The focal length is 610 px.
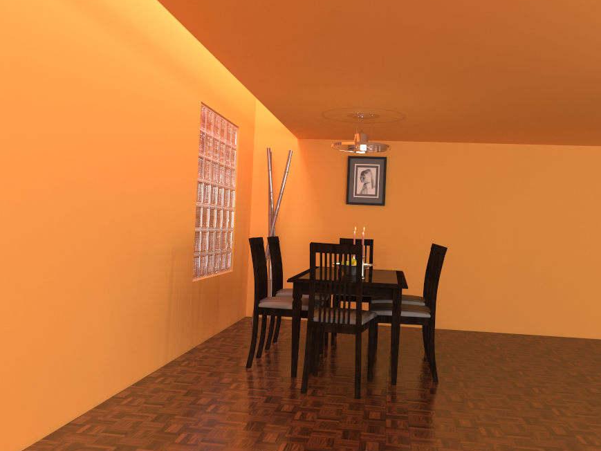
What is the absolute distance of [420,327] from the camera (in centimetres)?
565

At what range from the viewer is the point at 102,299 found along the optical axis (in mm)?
2913

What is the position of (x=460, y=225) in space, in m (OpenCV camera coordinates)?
(1.46, 0.00, 5.60)

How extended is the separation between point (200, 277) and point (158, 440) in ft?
6.63

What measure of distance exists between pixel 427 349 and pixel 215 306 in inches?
68.4

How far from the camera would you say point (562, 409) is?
3.17 metres

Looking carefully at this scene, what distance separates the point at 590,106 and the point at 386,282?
1722 millimetres

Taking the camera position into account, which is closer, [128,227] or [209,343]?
[128,227]

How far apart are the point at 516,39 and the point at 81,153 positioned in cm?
192

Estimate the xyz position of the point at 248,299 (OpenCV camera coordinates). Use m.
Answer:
(-0.49, 0.71, 5.88)

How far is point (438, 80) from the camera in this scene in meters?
3.34

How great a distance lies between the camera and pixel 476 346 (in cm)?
481

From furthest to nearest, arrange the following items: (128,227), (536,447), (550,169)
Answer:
(550,169), (128,227), (536,447)

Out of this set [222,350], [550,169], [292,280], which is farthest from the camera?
[550,169]

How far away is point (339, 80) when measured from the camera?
3.44m

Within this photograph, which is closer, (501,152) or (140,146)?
(140,146)

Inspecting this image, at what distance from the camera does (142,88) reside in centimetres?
324

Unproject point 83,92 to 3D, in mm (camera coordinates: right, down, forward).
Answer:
(-933, -572, 2636)

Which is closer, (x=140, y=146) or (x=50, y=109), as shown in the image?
(x=50, y=109)

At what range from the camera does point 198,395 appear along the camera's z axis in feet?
10.3

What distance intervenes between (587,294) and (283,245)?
9.12 ft

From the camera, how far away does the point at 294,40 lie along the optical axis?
2.73 metres

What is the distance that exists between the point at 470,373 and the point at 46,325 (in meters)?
2.59
